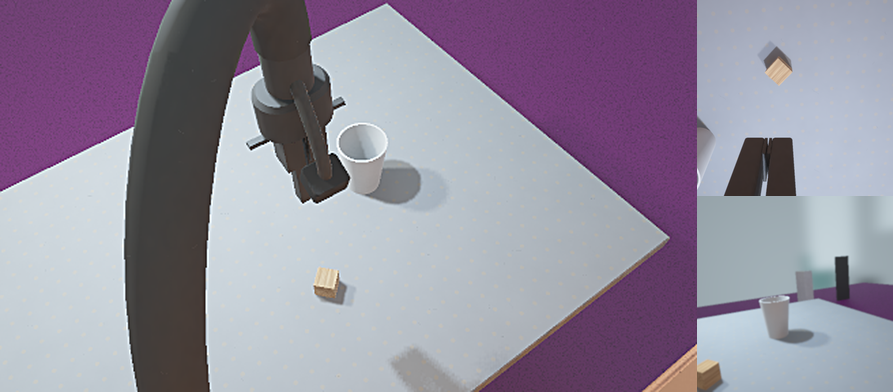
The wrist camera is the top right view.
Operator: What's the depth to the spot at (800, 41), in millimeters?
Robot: About 330 mm.
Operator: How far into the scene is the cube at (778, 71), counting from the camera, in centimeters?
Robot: About 31.2 cm.
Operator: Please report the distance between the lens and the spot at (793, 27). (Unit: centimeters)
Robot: About 32.3 cm.
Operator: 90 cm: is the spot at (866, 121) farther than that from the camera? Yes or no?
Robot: No.
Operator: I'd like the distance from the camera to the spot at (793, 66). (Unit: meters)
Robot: About 0.342 m.
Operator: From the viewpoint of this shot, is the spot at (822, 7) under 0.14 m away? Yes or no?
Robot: No.
